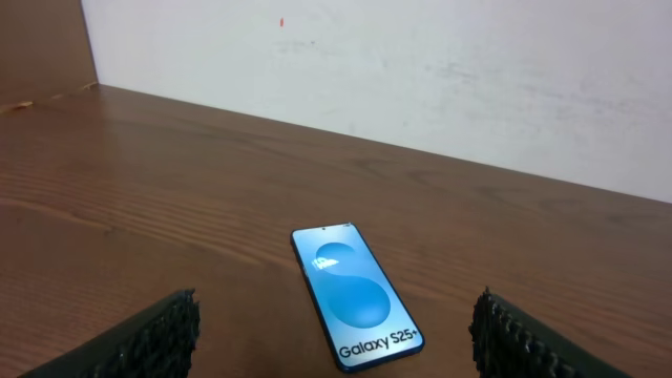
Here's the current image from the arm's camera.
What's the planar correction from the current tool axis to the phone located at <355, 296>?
right: 0.015 m, down: 0.145 m

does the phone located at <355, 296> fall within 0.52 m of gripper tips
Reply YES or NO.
YES

